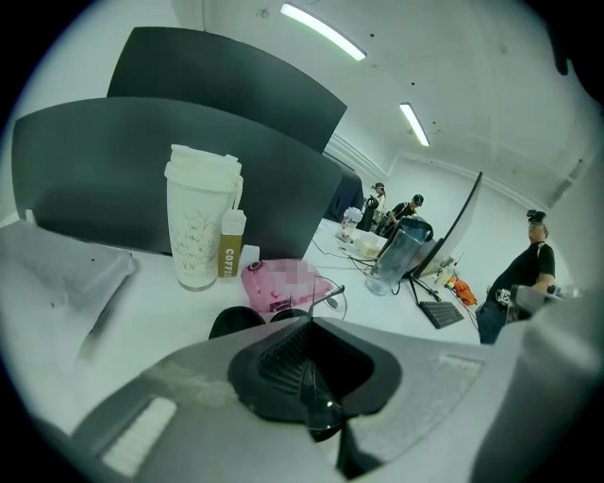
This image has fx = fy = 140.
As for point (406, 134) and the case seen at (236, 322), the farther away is point (406, 134).
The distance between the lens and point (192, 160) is 9.5 centimeters.
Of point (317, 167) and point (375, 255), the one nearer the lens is point (317, 167).
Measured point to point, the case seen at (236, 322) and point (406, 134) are 411.3 centimeters apart.
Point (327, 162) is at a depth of 22.8 centimeters.
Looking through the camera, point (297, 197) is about 24.4 centimeters away.
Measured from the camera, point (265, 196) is 22.0 centimeters away.
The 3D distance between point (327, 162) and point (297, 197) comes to 8.2 centimeters.
